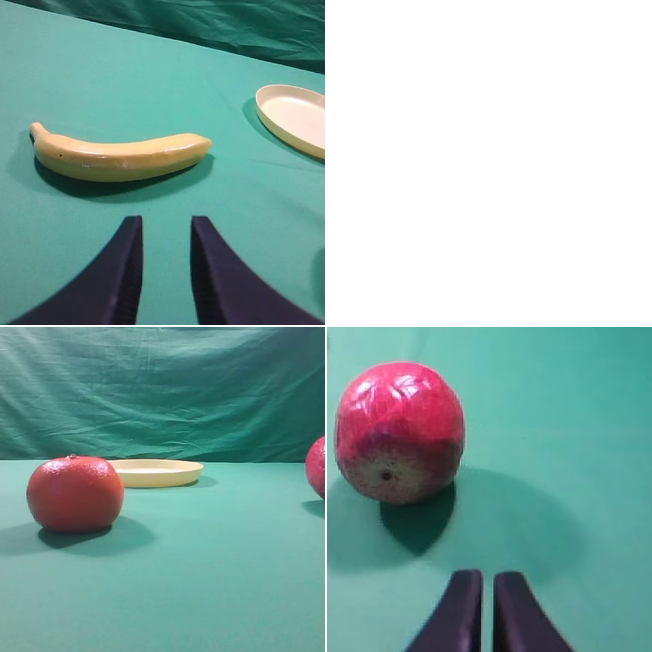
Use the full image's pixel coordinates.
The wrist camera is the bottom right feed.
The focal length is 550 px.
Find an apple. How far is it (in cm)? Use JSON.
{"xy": [399, 431], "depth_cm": 28.8}
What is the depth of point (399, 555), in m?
0.311
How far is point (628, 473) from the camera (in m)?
0.365
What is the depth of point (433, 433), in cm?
29.5
